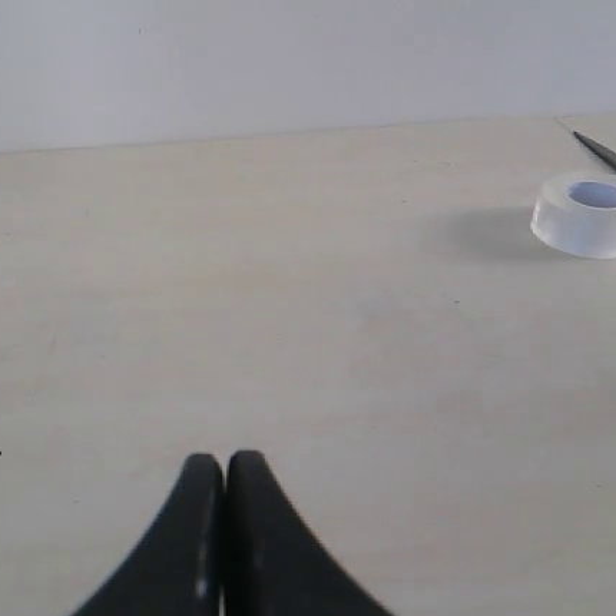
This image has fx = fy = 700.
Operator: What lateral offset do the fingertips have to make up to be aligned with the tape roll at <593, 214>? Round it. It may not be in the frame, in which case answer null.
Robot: 0.25 m right
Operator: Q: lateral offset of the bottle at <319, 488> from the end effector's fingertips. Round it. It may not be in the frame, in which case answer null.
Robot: null
